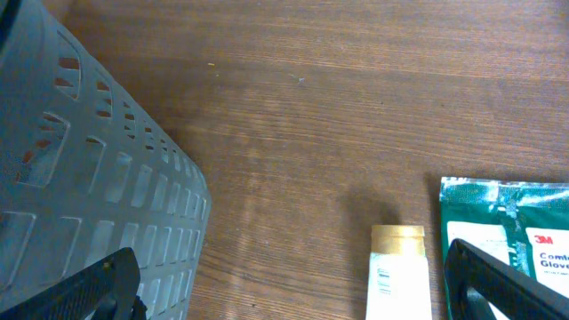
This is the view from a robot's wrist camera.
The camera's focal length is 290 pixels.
[request] can u tell if the grey slotted basket at pixel (103, 189) is left or right of gripper
Use a full sentence.
[reply] Relative to the gripper, the grey slotted basket at pixel (103, 189) is on the left.
[request] How far does the arm still need to advance before the fingertips are even with the grey slotted basket at pixel (103, 189)? Use a full sentence.
[reply] Along where the gripper points, the separation between its tips and the grey slotted basket at pixel (103, 189) is 54 mm.
